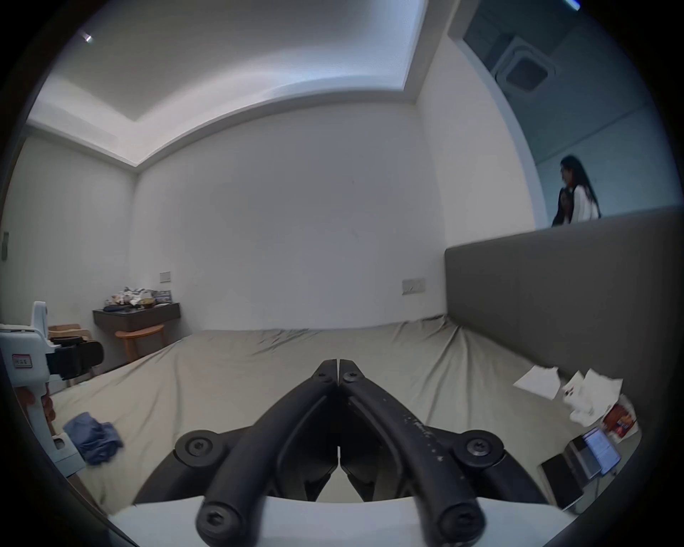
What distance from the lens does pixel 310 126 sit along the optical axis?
138.7 centimetres

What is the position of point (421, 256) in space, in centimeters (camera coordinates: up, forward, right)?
(12.6, 138.8, 57.4)

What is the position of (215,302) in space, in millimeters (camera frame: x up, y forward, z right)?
(-237, 1444, -1042)

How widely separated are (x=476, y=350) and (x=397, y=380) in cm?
42.7

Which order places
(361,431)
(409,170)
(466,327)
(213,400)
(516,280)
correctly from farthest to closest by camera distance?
1. (409,170)
2. (466,327)
3. (516,280)
4. (213,400)
5. (361,431)

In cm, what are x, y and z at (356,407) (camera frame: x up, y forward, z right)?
(-5.3, 6.9, 0.5)

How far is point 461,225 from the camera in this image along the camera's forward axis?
3.721ft

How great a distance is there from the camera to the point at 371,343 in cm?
106.8

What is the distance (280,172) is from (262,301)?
3.316 ft

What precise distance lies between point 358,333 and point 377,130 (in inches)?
61.90

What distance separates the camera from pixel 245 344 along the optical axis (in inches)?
44.32

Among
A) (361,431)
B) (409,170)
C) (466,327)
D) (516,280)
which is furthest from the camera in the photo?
(409,170)

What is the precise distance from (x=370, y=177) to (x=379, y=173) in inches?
3.15

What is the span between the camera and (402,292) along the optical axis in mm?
1399

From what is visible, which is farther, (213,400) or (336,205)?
(336,205)

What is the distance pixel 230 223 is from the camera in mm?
1425

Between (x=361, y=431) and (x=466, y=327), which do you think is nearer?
(x=361, y=431)

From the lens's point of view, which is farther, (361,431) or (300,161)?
(300,161)

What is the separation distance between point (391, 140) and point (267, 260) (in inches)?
53.65

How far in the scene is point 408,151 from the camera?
4.488ft

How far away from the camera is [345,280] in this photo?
1.412 metres

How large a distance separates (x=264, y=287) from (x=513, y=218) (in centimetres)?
158.0

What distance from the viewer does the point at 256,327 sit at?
1434 mm
